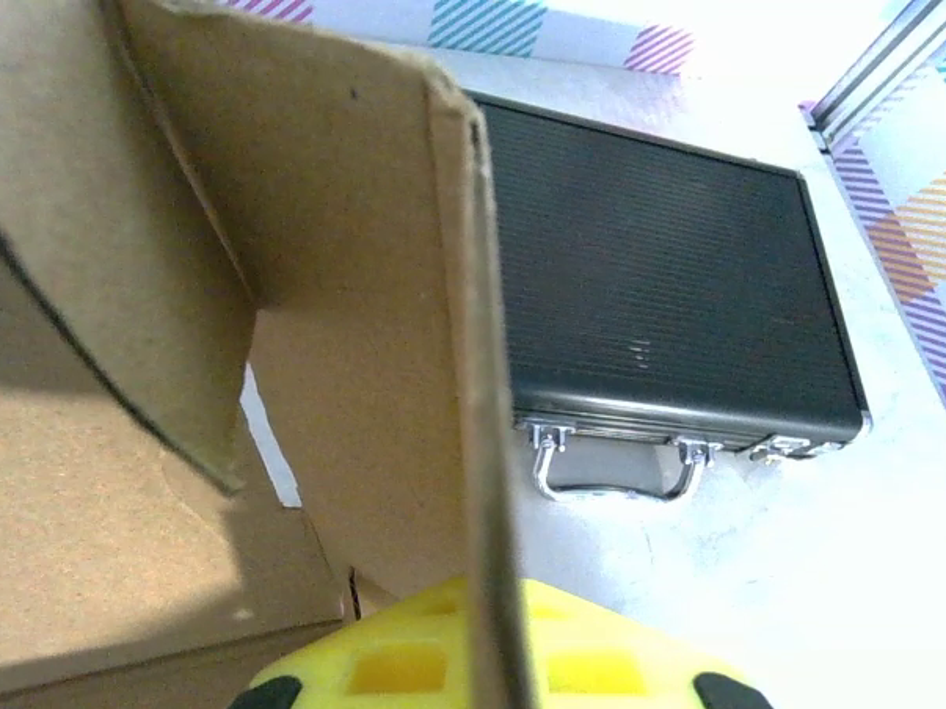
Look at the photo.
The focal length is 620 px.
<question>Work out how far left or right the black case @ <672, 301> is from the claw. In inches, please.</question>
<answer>Right: 4.1in.</answer>
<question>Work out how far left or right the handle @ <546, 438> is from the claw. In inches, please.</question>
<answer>Right: 1.2in.</answer>
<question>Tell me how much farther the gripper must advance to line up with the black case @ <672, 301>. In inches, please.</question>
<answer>Approx. 10.6in.</answer>
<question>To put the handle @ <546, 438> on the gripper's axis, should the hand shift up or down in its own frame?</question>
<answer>Down.</answer>
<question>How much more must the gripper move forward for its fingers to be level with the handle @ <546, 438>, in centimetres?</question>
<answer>Approx. 22.1cm.</answer>
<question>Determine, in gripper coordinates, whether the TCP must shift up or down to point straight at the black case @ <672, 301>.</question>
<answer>Down.</answer>
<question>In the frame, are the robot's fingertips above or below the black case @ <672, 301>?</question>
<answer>Below.</answer>
